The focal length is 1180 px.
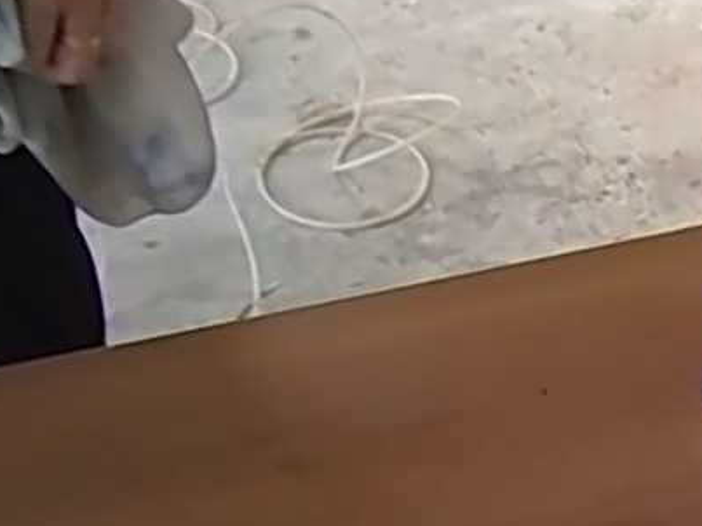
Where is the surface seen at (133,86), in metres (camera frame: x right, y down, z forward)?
(-0.114, -0.092, 0.634)

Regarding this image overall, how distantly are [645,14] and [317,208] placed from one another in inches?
29.73

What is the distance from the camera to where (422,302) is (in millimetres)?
492

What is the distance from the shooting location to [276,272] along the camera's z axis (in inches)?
57.65

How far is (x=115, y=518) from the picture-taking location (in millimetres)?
416

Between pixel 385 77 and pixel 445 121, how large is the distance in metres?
0.141

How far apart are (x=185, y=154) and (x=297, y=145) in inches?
42.29

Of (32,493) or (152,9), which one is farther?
(152,9)

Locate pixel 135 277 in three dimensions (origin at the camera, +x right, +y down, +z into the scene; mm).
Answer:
(-267, 19, 1485)

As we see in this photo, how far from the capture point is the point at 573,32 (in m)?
1.962

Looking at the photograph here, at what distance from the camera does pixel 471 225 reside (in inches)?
62.34

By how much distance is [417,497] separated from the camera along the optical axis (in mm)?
416

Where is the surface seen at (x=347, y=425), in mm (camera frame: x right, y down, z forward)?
(-1, 61, 442)

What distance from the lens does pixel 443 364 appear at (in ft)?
1.531

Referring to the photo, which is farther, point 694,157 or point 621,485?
point 694,157

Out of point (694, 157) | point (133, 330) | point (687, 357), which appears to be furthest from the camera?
point (694, 157)

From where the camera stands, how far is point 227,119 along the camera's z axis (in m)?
1.798

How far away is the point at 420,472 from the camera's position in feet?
1.399

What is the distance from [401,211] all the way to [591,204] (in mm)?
264

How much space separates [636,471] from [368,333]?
0.126 m

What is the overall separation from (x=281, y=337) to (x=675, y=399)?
0.159 meters

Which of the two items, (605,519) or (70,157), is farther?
(70,157)

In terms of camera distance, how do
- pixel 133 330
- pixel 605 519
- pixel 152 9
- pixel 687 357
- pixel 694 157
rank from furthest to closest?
1. pixel 694 157
2. pixel 133 330
3. pixel 152 9
4. pixel 687 357
5. pixel 605 519
